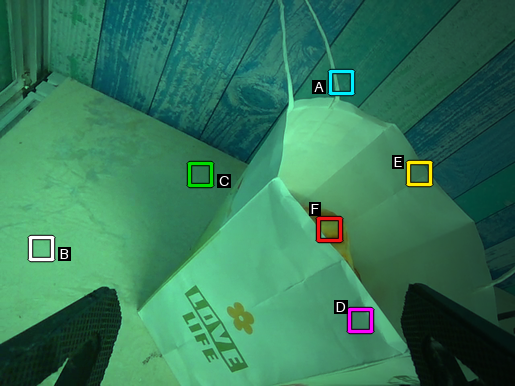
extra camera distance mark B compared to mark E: 0.050m
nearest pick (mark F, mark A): mark F
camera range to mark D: 0.161m
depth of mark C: 0.496m
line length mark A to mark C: 0.255m
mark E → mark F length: 0.095m
